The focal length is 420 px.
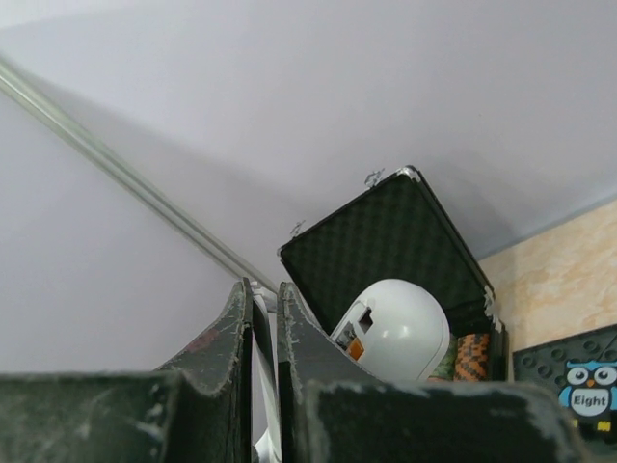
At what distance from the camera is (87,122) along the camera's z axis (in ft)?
2.564

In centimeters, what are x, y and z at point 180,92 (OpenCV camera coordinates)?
(-21.3, -23.2, 68.0)

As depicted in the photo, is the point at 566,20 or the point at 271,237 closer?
the point at 566,20

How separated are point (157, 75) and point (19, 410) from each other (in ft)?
2.407

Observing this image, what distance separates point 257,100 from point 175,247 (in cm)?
35.4

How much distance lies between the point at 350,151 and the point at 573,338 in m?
0.381

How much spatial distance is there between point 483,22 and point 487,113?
11.4 centimetres

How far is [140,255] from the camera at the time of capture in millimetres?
772

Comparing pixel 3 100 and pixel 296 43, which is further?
pixel 3 100

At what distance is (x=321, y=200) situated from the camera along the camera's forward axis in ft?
2.417

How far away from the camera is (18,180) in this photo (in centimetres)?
68.7

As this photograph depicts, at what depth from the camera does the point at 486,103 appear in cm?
55.9

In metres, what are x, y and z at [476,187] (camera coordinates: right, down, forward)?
(0.250, -0.065, 0.638)

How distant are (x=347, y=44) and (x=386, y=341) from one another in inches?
20.17

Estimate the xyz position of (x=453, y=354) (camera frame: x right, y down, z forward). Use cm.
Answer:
(17.9, 15.2, 52.6)

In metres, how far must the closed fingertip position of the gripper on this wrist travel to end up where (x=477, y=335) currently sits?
0.439

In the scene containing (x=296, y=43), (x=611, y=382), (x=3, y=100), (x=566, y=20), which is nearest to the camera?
(x=611, y=382)

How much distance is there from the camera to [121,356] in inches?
26.45

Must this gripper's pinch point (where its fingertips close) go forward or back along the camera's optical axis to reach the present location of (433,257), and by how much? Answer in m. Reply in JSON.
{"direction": "forward", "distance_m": 0.420}

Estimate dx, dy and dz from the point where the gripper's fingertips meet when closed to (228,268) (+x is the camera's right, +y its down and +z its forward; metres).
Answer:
(-0.157, 0.058, 0.738)

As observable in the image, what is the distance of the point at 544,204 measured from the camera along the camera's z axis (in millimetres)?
623

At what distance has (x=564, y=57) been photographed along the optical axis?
0.501 metres

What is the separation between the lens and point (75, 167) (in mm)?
766

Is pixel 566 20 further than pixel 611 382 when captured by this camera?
Yes

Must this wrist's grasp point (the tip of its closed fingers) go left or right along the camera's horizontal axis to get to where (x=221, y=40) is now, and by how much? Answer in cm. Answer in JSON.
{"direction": "left", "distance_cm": 11.5}

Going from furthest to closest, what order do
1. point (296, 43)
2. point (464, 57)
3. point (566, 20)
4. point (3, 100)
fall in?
point (3, 100) > point (296, 43) > point (464, 57) > point (566, 20)

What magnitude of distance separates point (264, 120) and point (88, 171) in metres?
0.378
